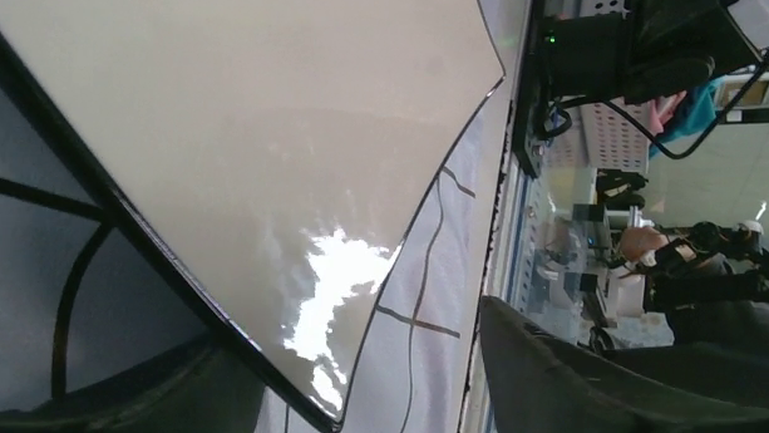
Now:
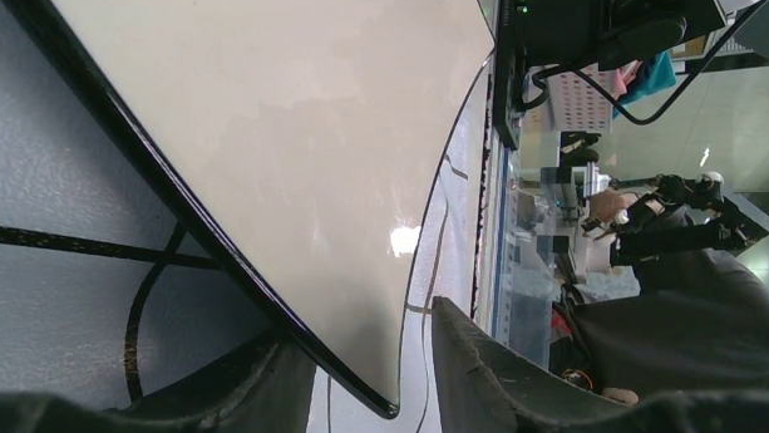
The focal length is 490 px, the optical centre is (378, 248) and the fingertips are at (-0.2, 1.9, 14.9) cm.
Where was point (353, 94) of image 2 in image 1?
[331, 106]
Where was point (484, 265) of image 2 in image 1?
[493, 289]
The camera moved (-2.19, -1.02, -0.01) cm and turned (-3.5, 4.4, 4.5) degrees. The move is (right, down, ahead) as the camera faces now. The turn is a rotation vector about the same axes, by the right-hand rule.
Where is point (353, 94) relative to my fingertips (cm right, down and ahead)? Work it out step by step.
Same point in image 1: (331, 106)
Lens distortion: small
Without the rotation = (331, 106) rotated by (3.5, -4.4, -4.5) degrees = (279, 77)
Shift in x = 279 - 353 = -74 px
Pixels from centre = 279 - 378 = -99 px
Depth = (focal length * move right - pixels from centre * move ahead) / shift = (490 * (-2.19) - (-99) * (-0.01)) / (-74) = (-1073.1 - 0.99) / (-74) = -1074.09 / (-74) = 14.5 cm
Right of the camera = (x - centre x) * depth / focal length = (353 - 378) * 14.5 / 490 = -0.7 cm
Down from the camera = (y - centre y) * depth / focal length = (94 - 248) * 14.5 / 490 = -4.6 cm
Offset = (right, down, depth) - fingertips = (-0.7, -4.6, 14.5) - (-0.2, 1.9, 14.9) = (-0.5, -6.5, -0.4) cm
If I closed now, would that point be between the fingertips? no
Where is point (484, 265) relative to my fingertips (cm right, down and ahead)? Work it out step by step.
Same point in image 1: (493, 289)
Lens distortion: small
Without the rotation = (493, 289) rotated by (3.5, -4.4, -4.5) degrees = (455, 251)
Shift in x = 455 - 484 = -29 px
Pixels from centre = 455 - 378 = 77 px
Depth = (focal length * move right - pixels from centre * move ahead) / shift = (490 * (-2.19) - 77 * (-0.01)) / (-29) = (-1073.1 - (-0.77)) / (-29) = -1072.33 / (-29) = 37.0 cm
Right of the camera = (x - centre x) * depth / focal length = (484 - 378) * 37.0 / 490 = 8.0 cm
Down from the camera = (y - centre y) * depth / focal length = (265 - 248) * 37.0 / 490 = 1.3 cm
Offset = (right, down, depth) - fingertips = (8.0, 1.3, 37.0) - (-0.2, 1.9, 14.9) = (8.2, -0.6, 22.1) cm
If I closed now, would that point be between the fingertips? no
